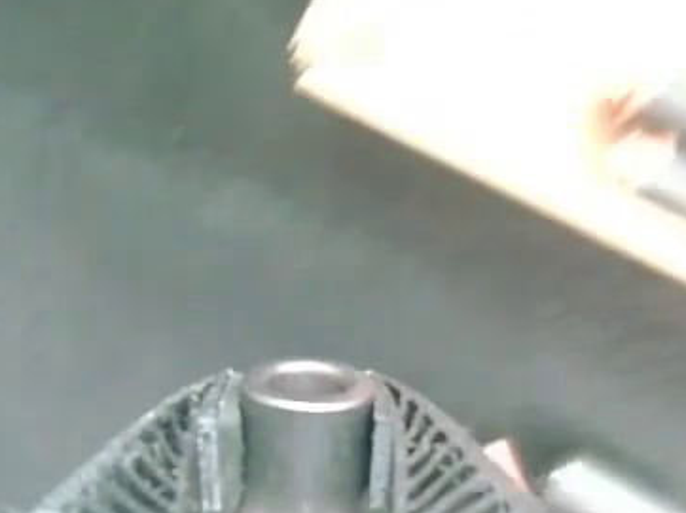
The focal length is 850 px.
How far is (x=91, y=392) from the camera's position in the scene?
9.87 inches

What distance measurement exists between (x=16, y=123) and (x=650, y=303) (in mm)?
183

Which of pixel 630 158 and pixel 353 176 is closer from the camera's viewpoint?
pixel 630 158

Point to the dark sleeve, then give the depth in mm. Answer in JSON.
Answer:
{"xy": [290, 510], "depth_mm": 119}

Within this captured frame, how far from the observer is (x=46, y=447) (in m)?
0.255

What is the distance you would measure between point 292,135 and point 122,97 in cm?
5.0

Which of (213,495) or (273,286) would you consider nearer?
(213,495)

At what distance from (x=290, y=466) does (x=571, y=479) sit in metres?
0.123

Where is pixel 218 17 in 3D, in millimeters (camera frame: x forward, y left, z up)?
(235, 34, 65)

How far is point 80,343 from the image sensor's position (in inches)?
9.85

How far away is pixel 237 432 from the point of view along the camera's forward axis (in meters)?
0.120

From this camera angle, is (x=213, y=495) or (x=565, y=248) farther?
(x=565, y=248)

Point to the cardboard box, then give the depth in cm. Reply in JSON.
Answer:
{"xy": [514, 53], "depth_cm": 22.1}

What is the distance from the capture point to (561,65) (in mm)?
219

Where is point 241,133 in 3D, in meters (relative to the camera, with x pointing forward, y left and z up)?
(0.237, 0.028, 0.034)

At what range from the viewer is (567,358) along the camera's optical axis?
0.736ft

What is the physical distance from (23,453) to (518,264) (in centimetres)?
15.6

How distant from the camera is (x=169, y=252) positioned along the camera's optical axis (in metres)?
0.243

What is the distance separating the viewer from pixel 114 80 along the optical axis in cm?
24.2
